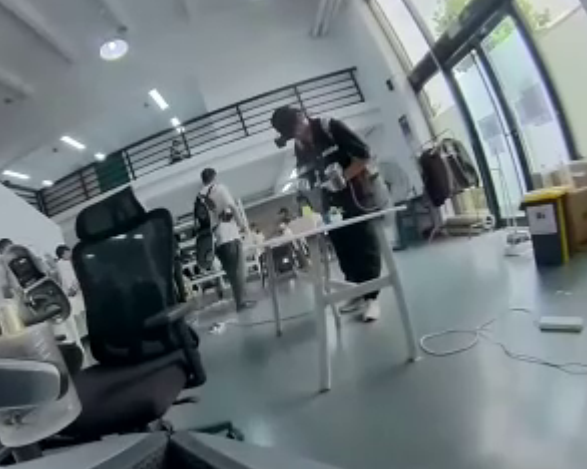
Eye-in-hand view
point (163,361) to point (157,383) depth separation:
0.17 metres
point (179,145) camera distance:
6.34 metres
point (335,181) vs point (227,155) closest:
point (335,181)
greater camera distance (point (157,361), point (223,67)):
point (223,67)
Euclidean point (227,155)–point (223,67):
2.08 metres
